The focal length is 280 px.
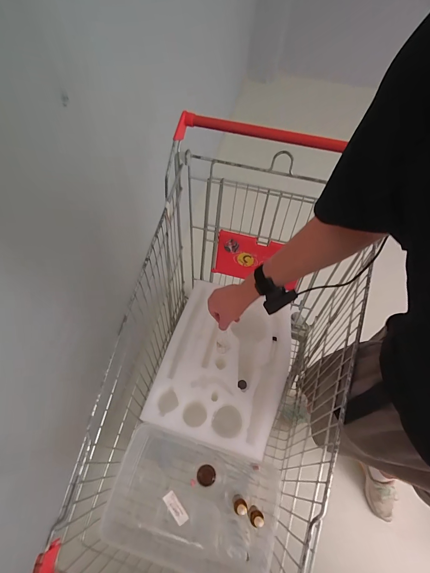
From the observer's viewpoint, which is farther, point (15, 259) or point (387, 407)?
point (15, 259)

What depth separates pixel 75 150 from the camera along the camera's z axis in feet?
1.870

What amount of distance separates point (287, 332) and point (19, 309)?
779mm

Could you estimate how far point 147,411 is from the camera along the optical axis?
703mm

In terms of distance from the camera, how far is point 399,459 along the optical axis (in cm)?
46.3

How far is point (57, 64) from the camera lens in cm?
39.7

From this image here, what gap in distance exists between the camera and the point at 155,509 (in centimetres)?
69.9

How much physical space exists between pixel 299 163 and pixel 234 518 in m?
0.865

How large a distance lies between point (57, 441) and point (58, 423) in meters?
0.056

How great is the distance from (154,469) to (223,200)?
2.444 ft

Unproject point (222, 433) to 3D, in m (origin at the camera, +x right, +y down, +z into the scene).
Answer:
(0.019, 0.352, 0.674)

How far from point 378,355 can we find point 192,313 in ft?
1.617

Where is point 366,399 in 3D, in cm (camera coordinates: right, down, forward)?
(25.6, 19.2, 47.8)

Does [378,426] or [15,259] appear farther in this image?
[15,259]

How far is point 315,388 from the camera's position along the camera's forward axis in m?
0.686

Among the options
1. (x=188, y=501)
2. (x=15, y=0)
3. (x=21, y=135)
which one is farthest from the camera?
(x=188, y=501)

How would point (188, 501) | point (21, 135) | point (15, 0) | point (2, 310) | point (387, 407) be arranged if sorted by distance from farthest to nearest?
point (2, 310), point (188, 501), point (21, 135), point (387, 407), point (15, 0)

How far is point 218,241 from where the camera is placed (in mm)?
842

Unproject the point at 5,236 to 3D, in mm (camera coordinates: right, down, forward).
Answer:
(-529, -126, 715)

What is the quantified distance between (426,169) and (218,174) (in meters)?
0.451

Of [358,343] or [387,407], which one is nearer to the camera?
[387,407]

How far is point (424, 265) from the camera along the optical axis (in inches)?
17.78

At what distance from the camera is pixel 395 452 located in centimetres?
46.1
